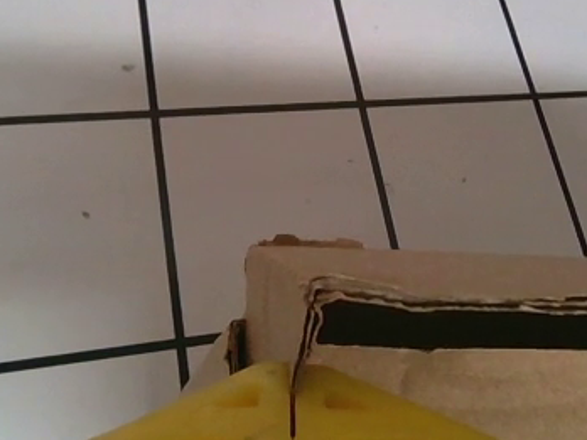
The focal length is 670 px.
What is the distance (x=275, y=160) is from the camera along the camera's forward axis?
0.988 ft

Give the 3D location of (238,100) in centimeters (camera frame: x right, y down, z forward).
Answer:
(-2.5, -5.6, 30.5)

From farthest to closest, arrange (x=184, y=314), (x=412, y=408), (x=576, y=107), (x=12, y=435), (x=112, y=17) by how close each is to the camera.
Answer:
1. (x=576, y=107)
2. (x=112, y=17)
3. (x=184, y=314)
4. (x=12, y=435)
5. (x=412, y=408)

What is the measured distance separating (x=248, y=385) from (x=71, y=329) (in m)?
0.190

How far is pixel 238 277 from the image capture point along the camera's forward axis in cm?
28.1

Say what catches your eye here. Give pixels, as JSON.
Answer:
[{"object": "paper box", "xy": [584, 423]}]

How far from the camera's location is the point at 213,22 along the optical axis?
31.4cm

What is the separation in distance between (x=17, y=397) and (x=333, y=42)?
211 mm

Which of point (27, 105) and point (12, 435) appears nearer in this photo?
point (12, 435)

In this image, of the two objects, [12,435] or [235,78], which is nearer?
[12,435]

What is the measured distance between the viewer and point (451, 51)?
1.137 feet

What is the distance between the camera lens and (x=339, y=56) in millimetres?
327

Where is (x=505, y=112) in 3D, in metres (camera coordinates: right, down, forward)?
(0.109, -0.056, 0.343)

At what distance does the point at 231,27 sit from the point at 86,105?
8.0 centimetres

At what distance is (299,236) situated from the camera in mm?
294

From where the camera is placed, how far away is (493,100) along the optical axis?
1.128 ft

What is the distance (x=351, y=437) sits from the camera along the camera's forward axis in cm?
7.4
